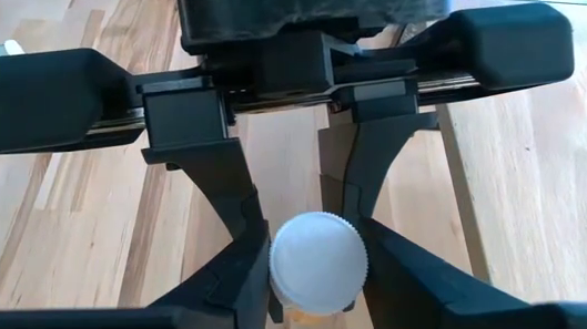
Q1. What's the distance to the spot at [213, 189] from the camera position?
A1. 12.1 cm

Q2. Say the depth of the spot at [360, 267].
A2. 9.1 cm

Q3. Given the spot at [22, 227] and the spot at [558, 213], return the one farther from the camera.
A3. the spot at [22, 227]

Q4. What's the 3D distance the spot at [327, 185] to the spot at [558, 213]?
A4. 11.0 cm

Q5. Estimate how far from the lens the spot at [567, 290] is.
A5. 15.2 cm

Q6. How much is the distance from the spot at [582, 284] to the spot at [360, 267]?
A6. 12.6 cm

